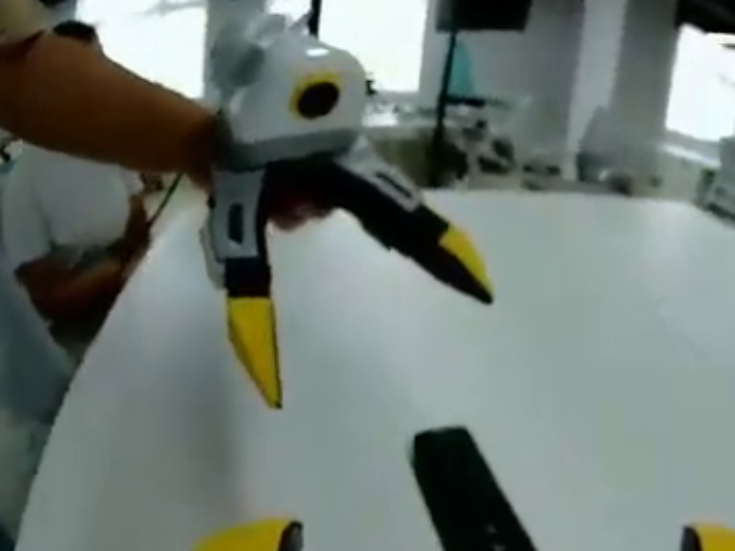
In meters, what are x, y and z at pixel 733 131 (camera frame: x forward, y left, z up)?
(3.195, -3.662, 1.680)

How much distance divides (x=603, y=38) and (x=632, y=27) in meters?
0.29

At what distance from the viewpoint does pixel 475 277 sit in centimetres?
23.1

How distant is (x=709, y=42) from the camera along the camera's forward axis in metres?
2.86

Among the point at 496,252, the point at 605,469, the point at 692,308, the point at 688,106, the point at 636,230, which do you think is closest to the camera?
the point at 605,469

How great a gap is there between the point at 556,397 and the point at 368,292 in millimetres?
215

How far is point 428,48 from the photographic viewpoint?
136.69 inches

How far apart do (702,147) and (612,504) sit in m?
4.26

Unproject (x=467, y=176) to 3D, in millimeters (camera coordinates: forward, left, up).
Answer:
(2237, -512, 531)

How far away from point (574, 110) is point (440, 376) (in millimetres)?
4045

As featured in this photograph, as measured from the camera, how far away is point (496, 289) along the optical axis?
439 millimetres

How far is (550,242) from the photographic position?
575 mm

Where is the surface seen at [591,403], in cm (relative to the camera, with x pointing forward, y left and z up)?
(27.3, -15.8, -9.2)

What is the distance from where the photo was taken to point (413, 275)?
0.47 metres

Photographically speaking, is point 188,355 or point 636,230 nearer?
point 188,355

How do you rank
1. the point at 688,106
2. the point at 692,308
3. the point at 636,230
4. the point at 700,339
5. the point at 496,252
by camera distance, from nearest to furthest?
the point at 700,339, the point at 692,308, the point at 496,252, the point at 636,230, the point at 688,106

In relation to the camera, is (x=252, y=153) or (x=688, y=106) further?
(x=688, y=106)

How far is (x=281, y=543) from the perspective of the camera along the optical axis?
90 millimetres

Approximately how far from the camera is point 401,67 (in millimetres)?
3528

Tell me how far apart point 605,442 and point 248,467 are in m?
0.23

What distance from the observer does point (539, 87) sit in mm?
3649

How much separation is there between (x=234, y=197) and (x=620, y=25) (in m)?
3.92

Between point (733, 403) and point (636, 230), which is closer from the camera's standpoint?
point (733, 403)
